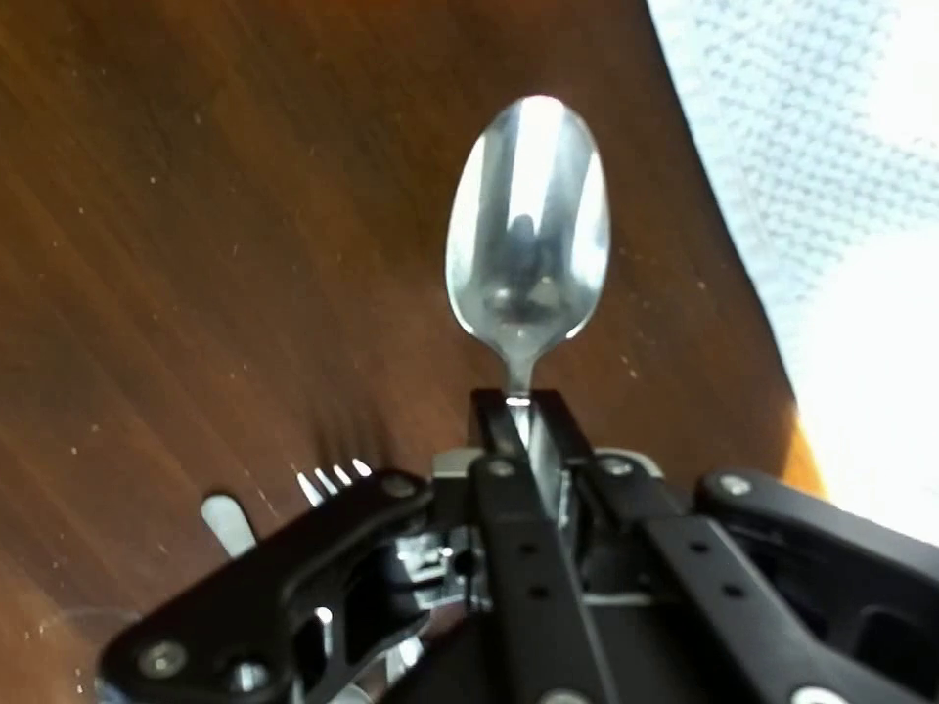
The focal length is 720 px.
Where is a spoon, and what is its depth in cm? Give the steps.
Location: (527, 224)
Edges: (446, 254), (604, 284)
Apparent size = √((604 − 446)² + (284 − 254)²) = 161 px
Actual size ≈ 3.6 cm
Distance from the camera = focal length × actual size ÷ apparent size = 720 × 3.6 ÷ 161 = 16.1 cm
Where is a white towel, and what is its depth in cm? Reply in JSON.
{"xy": [794, 147], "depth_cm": 19.2}
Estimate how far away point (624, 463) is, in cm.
12.9
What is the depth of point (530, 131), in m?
0.148
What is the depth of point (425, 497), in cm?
11.9
